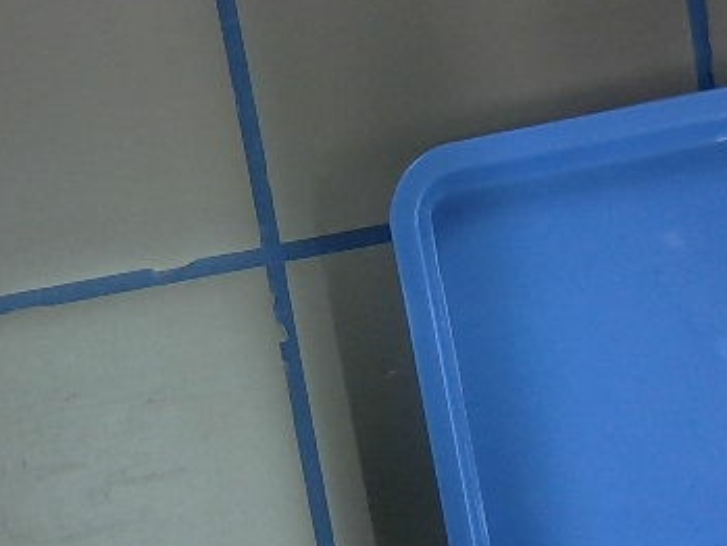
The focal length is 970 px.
Now find how far the spot at pixel x=180, y=486 is from the spot at pixel x=317, y=501. (Unit: cm)
Answer:
About 7.5 cm.
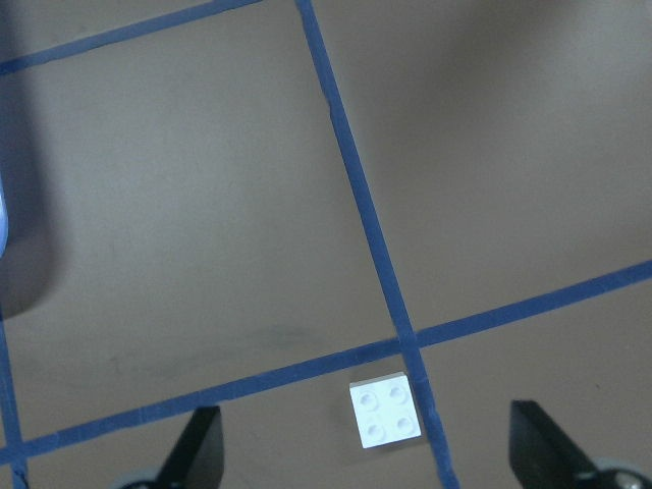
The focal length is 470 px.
Now find how far the spot at pixel x=575, y=277 is from the spot at pixel x=554, y=146. (Unit: cm)
Answer:
About 8.2 cm.
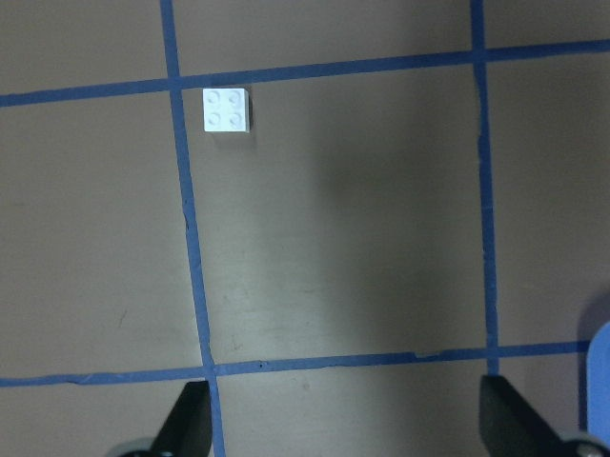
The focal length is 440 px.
Now find how far the spot at pixel x=276, y=88 is from the spot at pixel x=265, y=75. (Unit: cm)
Answer:
About 1.3 cm.
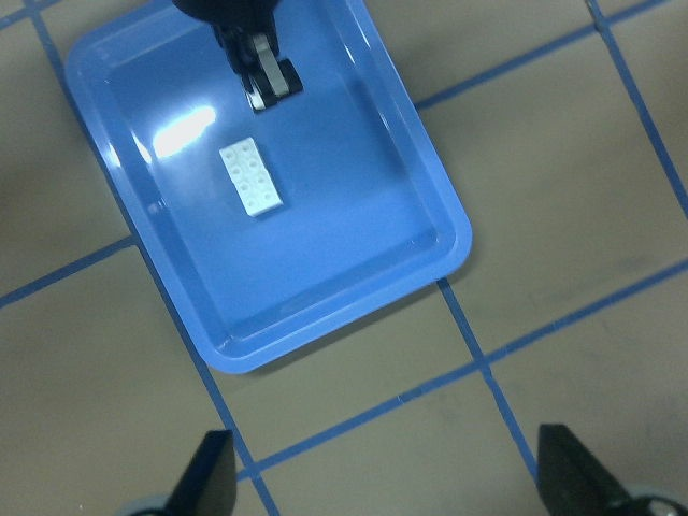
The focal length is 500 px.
Now find how far the spot at pixel x=543, y=449 is from the spot at pixel x=191, y=329. (Unit: cm)
Answer:
About 36.6 cm.
